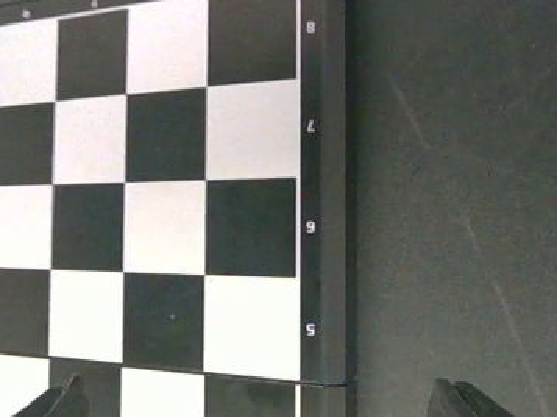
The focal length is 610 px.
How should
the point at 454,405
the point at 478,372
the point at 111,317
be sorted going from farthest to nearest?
the point at 111,317 > the point at 478,372 > the point at 454,405

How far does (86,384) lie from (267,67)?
12.7 cm

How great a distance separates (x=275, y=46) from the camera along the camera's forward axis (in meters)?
0.20

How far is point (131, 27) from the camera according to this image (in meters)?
0.21

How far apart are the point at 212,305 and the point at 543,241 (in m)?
0.10

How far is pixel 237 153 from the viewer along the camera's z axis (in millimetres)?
200

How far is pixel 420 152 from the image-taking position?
0.645 feet

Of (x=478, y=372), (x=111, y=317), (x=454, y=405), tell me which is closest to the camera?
(x=454, y=405)

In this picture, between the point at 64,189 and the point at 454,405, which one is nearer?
the point at 454,405

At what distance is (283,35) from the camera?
0.20 meters

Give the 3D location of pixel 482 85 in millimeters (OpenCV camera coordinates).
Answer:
(63, -38, 192)

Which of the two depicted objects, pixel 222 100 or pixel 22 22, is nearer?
pixel 222 100

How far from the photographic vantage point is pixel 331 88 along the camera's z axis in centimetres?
19.2

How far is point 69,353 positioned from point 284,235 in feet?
0.30

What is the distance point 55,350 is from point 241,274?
0.08 metres

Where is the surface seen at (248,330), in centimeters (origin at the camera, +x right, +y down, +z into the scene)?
(-1.0, 3.9, 19.6)

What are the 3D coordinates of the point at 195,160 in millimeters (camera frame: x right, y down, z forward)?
(-28, -16, 205)

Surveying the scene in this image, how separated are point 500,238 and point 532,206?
13 mm

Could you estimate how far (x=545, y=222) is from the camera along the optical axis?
184 millimetres

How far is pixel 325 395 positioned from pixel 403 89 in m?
0.10

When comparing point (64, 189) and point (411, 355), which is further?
point (64, 189)

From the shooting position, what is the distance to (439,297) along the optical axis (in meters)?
0.19

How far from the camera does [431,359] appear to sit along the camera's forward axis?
0.19m
